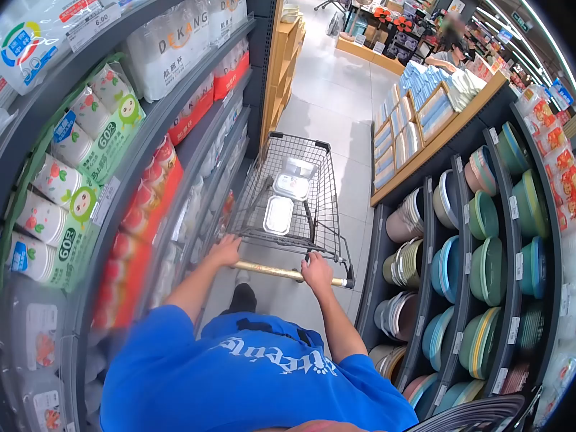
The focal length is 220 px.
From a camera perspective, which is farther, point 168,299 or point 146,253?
point 146,253

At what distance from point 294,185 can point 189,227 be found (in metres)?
0.689

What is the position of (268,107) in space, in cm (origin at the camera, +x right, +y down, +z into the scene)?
(-11.5, -72.2, 134.7)

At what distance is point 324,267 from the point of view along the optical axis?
0.713 m

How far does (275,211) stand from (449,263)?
1.039 meters

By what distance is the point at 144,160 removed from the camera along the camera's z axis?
0.415m

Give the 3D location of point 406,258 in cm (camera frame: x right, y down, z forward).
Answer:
(80.8, 27.7, 133.5)

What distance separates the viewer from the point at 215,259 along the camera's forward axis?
1.961 ft

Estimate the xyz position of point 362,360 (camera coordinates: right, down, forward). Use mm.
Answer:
(176, 319, 400)

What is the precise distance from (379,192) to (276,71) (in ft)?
4.472

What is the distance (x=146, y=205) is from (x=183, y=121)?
1.166 feet

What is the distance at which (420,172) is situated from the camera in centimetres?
139.1

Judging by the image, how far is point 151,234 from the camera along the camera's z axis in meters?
0.567

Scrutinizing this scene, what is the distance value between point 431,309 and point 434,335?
0.881 ft

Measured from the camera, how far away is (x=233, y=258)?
0.658m

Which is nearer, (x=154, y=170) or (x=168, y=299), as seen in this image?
(x=168, y=299)

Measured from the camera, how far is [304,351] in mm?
405

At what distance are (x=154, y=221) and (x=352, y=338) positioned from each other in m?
0.634

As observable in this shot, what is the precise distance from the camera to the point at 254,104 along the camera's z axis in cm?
125.3

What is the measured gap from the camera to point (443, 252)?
0.992m
